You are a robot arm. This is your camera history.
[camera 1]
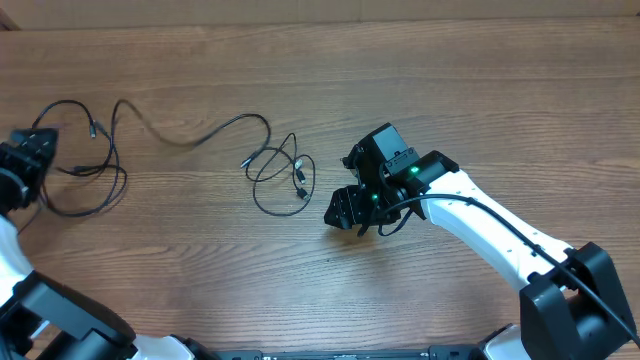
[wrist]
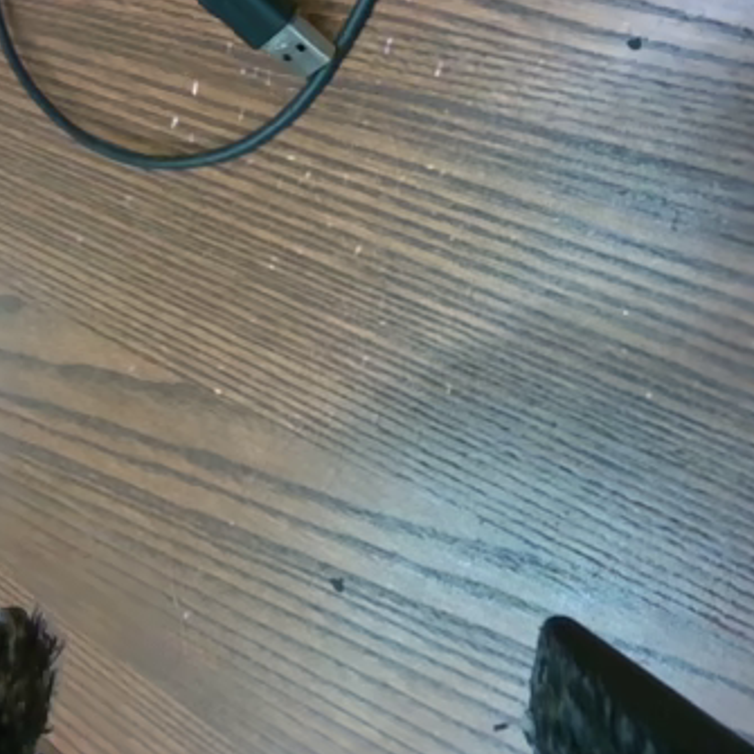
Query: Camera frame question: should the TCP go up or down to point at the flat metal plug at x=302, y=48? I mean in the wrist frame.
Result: Up
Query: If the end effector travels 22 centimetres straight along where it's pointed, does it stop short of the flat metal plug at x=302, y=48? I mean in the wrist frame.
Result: No
